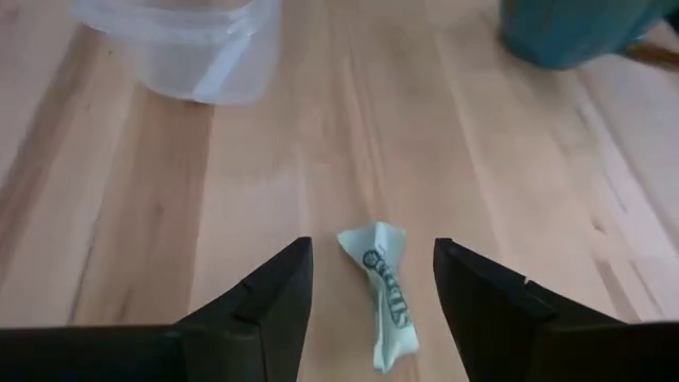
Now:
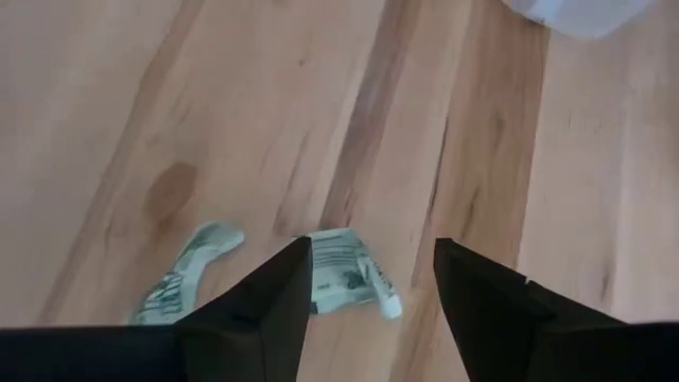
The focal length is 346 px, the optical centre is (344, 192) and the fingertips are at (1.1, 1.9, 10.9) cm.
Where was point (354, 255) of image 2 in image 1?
out of view
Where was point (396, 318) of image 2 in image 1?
out of view
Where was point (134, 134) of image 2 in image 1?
out of view
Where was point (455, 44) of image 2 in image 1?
[111, 141]
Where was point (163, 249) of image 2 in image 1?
out of view
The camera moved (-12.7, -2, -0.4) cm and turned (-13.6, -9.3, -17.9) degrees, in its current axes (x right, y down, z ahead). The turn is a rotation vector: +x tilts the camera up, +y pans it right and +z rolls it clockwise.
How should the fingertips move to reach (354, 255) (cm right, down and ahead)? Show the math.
Match in image 1: out of view, so can't triangulate
Estimated depth: about 14.2 cm
Right of the camera = (x - centre x) * depth / focal length = (354 - 344) * 14.2 / 346 = 0.4 cm
Down from the camera = (y - centre y) * depth / focal length = (255 - 192) * 14.2 / 346 = 2.6 cm
Offset = (right, down, depth) - fingertips = (0.4, 2.6, 14.2) - (1.1, 1.9, 10.9) = (-0.7, 0.7, 3.3) cm
Would closing now pinch that exact spot? no
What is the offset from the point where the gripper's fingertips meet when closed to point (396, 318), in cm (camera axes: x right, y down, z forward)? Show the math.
Match in image 1: out of view, so can't triangulate
Estimated depth: about 14.3 cm
Right of the camera = (x - centre x) * depth / focal length = (396 - 344) * 14.3 / 346 = 2.1 cm
Down from the camera = (y - centre y) * depth / focal length = (318 - 192) * 14.3 / 346 = 5.2 cm
Offset = (right, down, depth) - fingertips = (2.1, 5.2, 14.3) - (1.1, 1.9, 10.9) = (1.0, 3.3, 3.4) cm
Would closing now pinch that exact spot? no
